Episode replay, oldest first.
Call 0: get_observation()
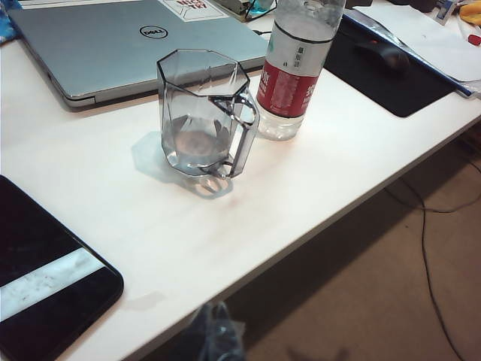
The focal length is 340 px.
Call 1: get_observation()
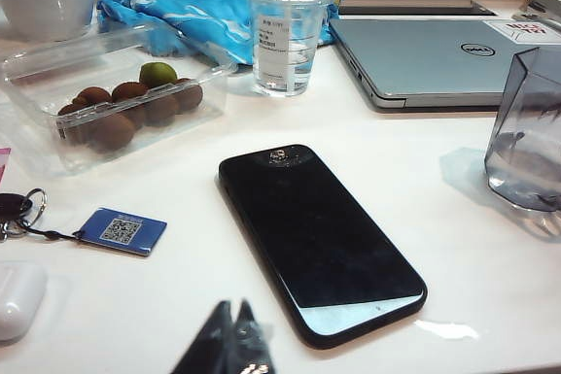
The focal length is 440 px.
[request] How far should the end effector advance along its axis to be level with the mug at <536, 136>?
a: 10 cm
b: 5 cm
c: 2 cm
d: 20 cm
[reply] d: 20 cm
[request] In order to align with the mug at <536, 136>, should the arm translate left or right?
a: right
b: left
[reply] a: right
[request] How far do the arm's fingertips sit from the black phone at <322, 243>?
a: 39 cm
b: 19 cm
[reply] b: 19 cm
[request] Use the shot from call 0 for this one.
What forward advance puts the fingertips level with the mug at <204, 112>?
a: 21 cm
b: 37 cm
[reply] a: 21 cm
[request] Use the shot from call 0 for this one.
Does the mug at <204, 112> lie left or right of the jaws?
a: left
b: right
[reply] a: left
